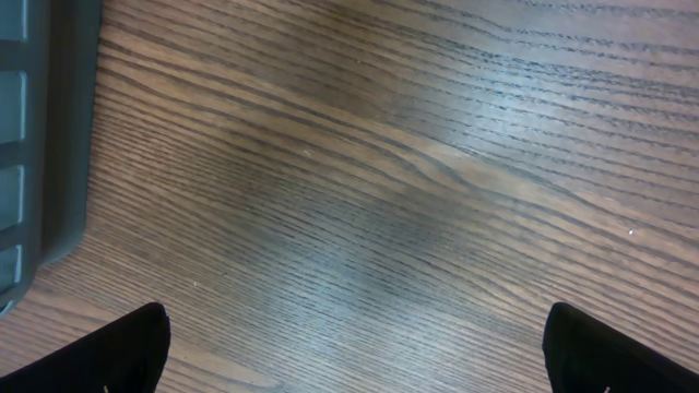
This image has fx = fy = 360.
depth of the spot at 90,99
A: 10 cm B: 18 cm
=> B
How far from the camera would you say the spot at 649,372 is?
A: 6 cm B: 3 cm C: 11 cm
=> A
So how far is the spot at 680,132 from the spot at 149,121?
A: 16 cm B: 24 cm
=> B
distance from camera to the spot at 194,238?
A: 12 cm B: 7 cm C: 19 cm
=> C
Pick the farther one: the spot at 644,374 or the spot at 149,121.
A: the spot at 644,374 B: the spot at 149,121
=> B
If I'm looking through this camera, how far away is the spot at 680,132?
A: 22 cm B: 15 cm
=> B
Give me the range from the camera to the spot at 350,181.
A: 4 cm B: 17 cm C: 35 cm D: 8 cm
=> B
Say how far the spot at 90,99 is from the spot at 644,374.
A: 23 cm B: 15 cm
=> A
